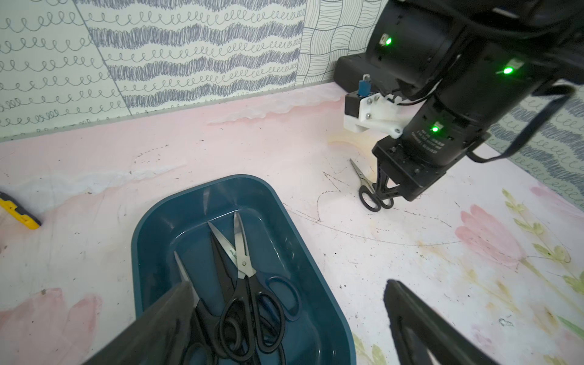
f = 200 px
**Which one's further back, pixel (408, 297) or pixel (196, 253)?**
Pixel (196, 253)

**Which one's further back, pixel (185, 245) or pixel (290, 58)?**
Pixel (290, 58)

**Which one's further back, pixel (95, 345) or pixel (244, 162)?**
Pixel (244, 162)

**Depth estimate for pixel (209, 198), please.**
28.1 cm

**Roughly how far is pixel (95, 345) from pixel (290, 58) in the actual scene?**
59.5 cm

